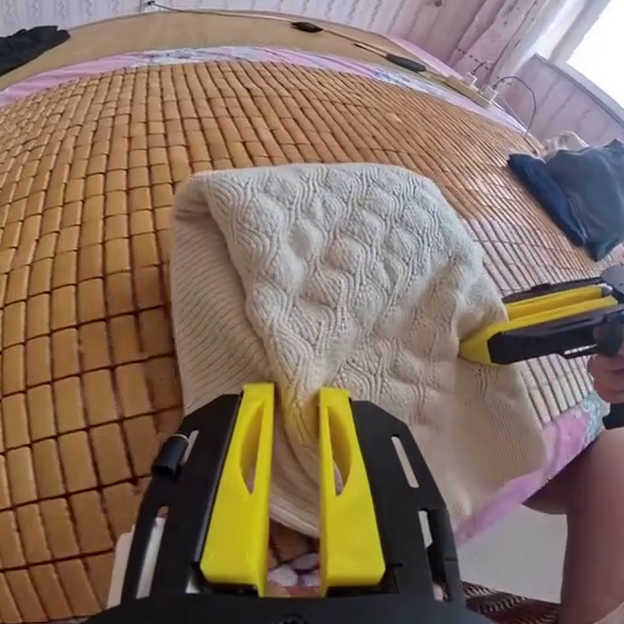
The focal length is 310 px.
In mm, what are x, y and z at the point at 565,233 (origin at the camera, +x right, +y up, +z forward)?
(549, 204, 556)

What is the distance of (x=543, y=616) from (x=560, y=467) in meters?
0.21

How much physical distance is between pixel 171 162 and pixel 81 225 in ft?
0.42

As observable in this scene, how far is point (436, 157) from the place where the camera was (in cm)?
51.7

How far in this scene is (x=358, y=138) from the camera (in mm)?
465

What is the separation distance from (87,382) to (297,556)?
191mm

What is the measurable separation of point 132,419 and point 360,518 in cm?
17.8

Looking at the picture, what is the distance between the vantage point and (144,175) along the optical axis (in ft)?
1.01

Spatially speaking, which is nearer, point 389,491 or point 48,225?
point 389,491

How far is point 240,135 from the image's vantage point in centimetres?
39.2

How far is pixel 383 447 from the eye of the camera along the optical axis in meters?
0.09

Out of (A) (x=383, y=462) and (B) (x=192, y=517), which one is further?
(A) (x=383, y=462)

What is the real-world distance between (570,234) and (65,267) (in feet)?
2.78

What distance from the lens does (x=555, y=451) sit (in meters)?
0.27

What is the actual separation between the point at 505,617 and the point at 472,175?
720 mm

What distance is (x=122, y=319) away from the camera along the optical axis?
0.21m

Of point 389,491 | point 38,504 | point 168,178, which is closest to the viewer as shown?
point 389,491

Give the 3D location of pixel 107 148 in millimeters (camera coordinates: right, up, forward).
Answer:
(-251, 222, 327)

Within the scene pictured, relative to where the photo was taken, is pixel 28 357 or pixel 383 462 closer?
pixel 383 462

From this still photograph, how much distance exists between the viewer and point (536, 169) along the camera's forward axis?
602 mm

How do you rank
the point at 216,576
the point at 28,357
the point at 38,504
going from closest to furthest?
1. the point at 216,576
2. the point at 38,504
3. the point at 28,357

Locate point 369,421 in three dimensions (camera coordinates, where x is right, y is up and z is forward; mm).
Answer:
(19, -35, 98)

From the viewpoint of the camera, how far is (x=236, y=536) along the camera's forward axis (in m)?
0.06
